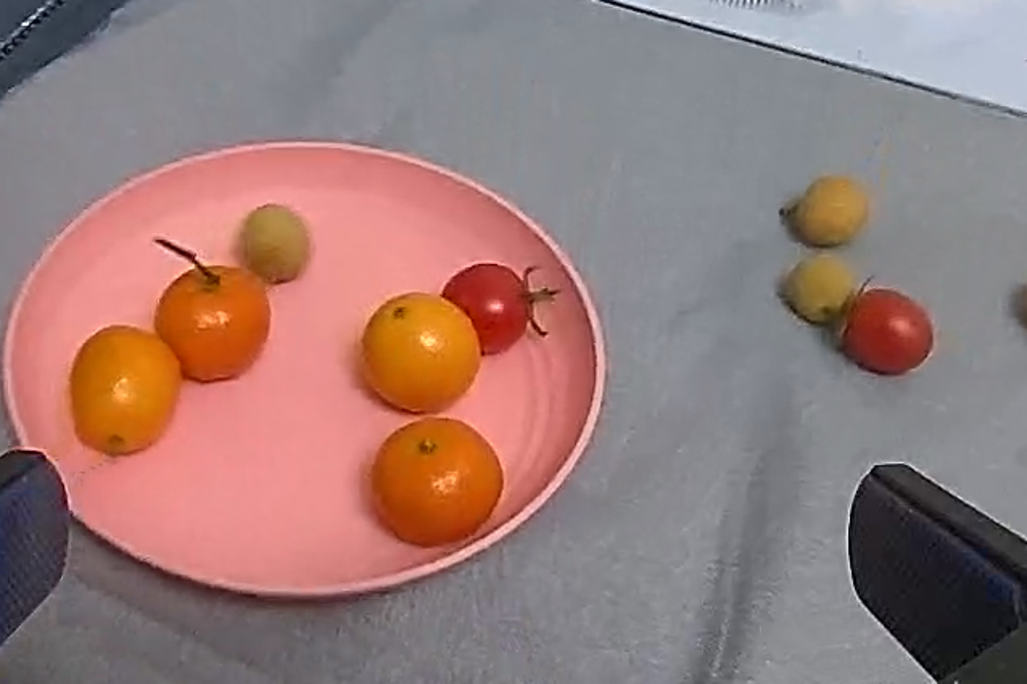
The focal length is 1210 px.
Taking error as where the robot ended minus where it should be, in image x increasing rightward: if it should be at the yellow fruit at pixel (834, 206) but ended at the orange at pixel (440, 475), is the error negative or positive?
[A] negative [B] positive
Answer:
A
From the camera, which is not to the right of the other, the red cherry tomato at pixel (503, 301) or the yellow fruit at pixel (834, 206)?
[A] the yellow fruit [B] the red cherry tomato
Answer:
B
